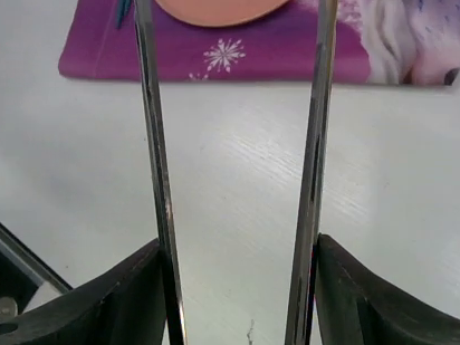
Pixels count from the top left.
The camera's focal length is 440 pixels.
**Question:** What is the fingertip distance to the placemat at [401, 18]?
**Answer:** ~32.0 centimetres

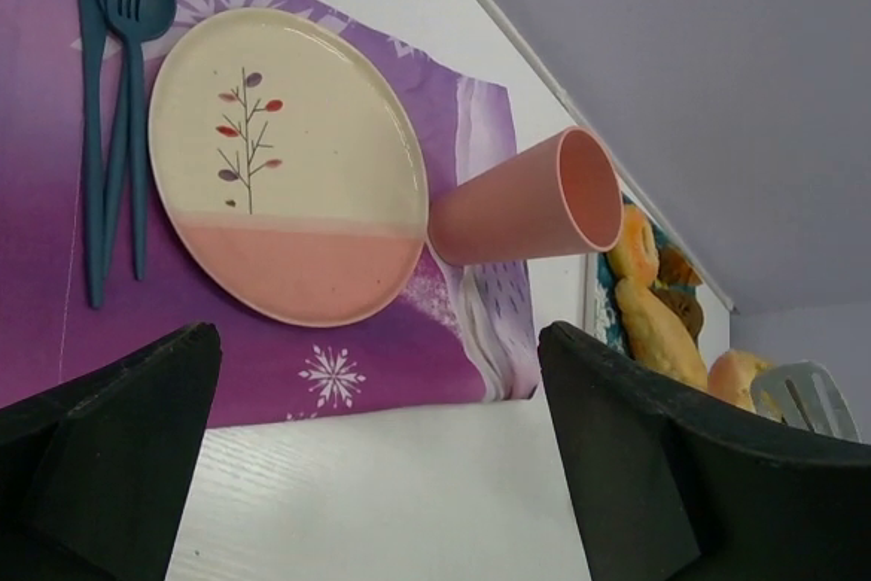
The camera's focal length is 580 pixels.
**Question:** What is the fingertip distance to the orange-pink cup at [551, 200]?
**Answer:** ~24.4 centimetres

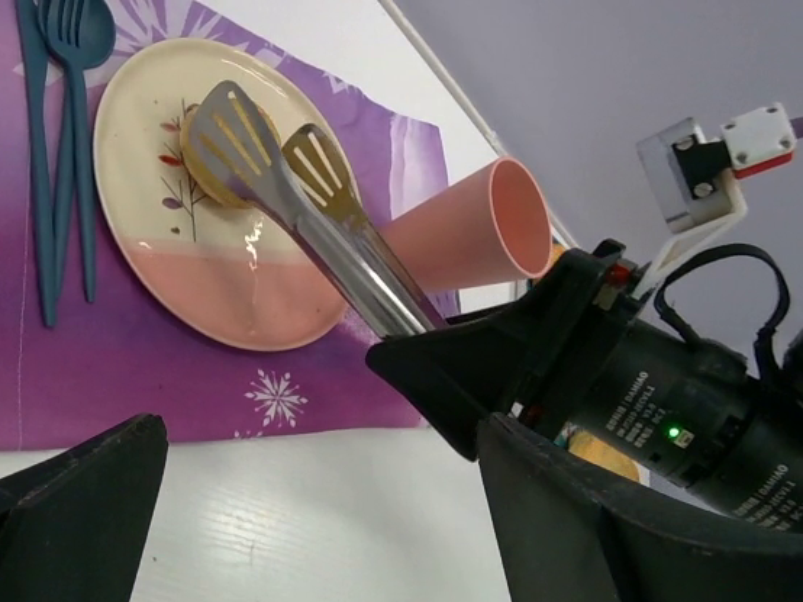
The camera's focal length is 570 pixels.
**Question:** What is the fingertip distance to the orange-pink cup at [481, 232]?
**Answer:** ~26.0 centimetres

